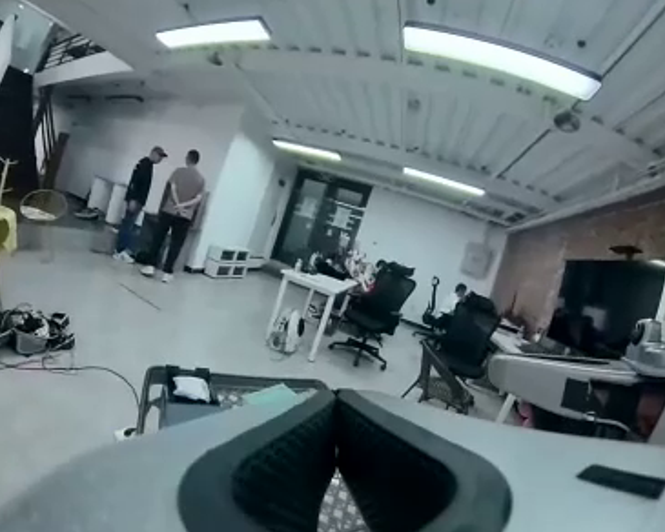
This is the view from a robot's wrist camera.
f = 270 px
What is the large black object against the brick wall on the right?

It is a large flat screen, like a TV or monitor.

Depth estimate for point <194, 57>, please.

2.64 m.

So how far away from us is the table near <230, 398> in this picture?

0.76 m.

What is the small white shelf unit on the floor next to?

A white wall

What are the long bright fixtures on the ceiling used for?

They are used to light the room.

